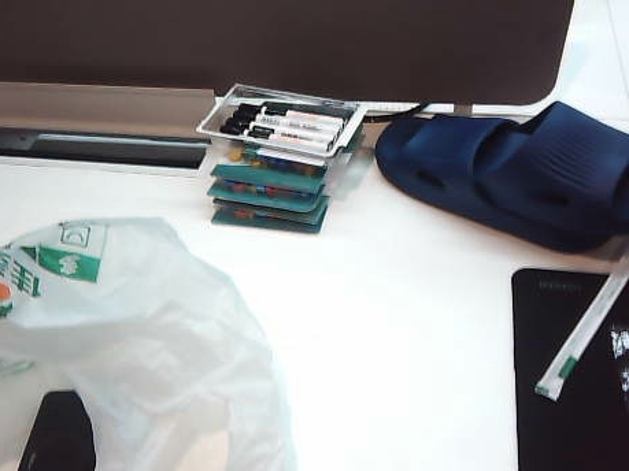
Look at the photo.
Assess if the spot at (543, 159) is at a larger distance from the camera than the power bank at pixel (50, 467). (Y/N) Y
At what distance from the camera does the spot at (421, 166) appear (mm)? Close to 693 mm.
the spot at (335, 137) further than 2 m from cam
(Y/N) N
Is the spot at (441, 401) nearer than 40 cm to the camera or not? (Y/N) N
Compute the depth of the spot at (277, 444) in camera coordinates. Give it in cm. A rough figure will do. I'd say 46 cm.
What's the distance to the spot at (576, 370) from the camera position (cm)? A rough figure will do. Estimated at 54 cm.
